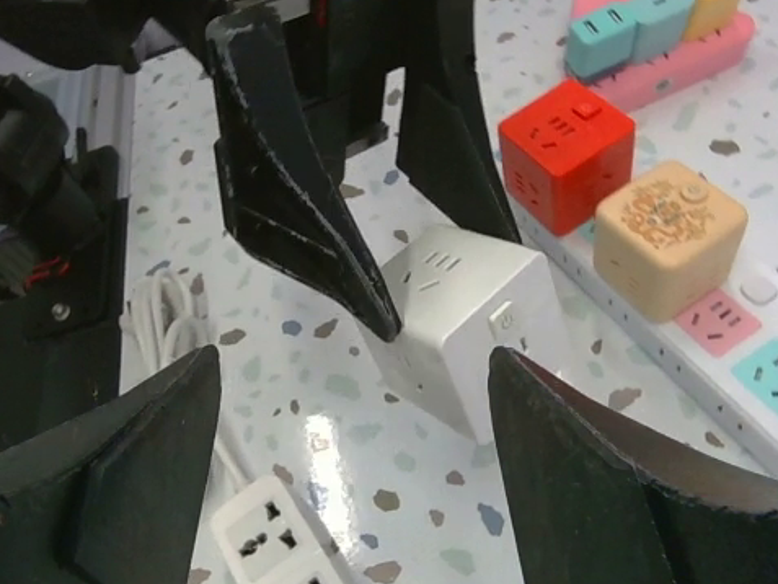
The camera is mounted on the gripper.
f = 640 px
**If the gripper drifted off the white socket adapter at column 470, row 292 and ended up over the beige cube at column 669, row 230, which way did it drift, right or left?**
right

**Split the photo with one vertical cut so the beige cube at column 669, row 230 and the white socket adapter land in different parts: is the beige cube at column 669, row 230 in the left or right part?**
right

**After a pan to centre the red cube socket that stops halfway, on which side of centre does the red cube socket remain, right or left?**
right

**If you guide a person sharing the camera's view toward the red cube socket by clock directions, with 12 straight ahead, is it closer to 9 o'clock or 3 o'clock?**
3 o'clock

